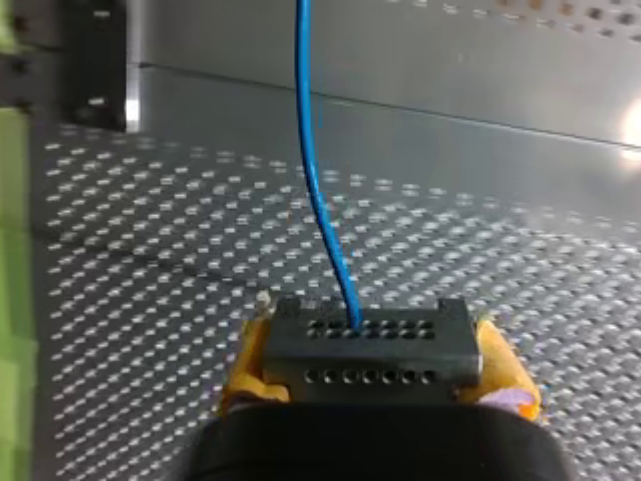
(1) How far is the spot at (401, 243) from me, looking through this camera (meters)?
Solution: Depth: 0.452 m.
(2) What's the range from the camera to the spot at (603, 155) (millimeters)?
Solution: It's 411 mm away.
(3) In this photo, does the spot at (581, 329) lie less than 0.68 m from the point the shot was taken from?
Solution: yep
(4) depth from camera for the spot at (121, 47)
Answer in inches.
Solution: The camera is 17.4 in from the spot at (121, 47).
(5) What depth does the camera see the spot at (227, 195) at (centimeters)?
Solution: Roughly 46.4 cm from the viewpoint.
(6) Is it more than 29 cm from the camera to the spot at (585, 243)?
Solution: yep
